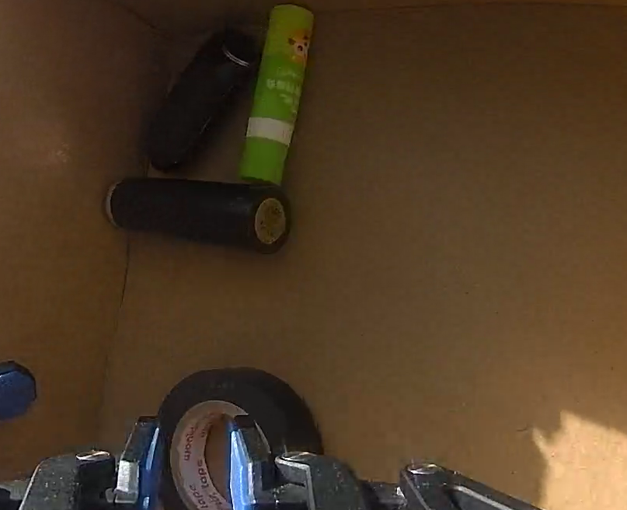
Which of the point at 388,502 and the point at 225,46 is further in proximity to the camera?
the point at 225,46

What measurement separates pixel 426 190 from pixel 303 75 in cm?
5.9

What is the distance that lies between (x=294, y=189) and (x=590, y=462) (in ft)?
0.403

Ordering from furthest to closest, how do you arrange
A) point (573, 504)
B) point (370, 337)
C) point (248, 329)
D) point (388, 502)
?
point (248, 329), point (370, 337), point (573, 504), point (388, 502)

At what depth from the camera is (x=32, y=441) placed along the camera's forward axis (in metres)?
0.199

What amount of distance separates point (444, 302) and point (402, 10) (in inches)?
3.65

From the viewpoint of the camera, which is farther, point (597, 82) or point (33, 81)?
point (33, 81)

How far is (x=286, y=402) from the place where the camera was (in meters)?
0.172

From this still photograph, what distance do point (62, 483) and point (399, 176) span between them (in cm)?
12.7

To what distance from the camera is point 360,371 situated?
0.556 ft

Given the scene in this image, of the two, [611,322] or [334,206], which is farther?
[334,206]

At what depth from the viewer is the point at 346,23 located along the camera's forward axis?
18.7cm

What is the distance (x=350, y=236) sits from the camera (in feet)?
0.583

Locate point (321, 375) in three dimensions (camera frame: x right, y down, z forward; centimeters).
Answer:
(0.3, 3.6, 17.6)

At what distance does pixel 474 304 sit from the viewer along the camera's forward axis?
155 mm

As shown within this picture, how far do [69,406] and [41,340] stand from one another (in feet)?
0.109

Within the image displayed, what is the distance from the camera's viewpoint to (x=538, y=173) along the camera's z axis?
0.150 metres

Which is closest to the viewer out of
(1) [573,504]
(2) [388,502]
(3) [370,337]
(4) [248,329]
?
(2) [388,502]

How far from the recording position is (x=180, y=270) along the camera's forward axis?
0.213 meters

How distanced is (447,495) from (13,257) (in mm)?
167

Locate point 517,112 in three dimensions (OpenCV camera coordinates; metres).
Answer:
(0.059, -0.040, 0.155)

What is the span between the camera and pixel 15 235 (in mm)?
185

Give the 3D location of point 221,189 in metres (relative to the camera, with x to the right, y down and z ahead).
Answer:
(-0.030, -0.022, 0.188)
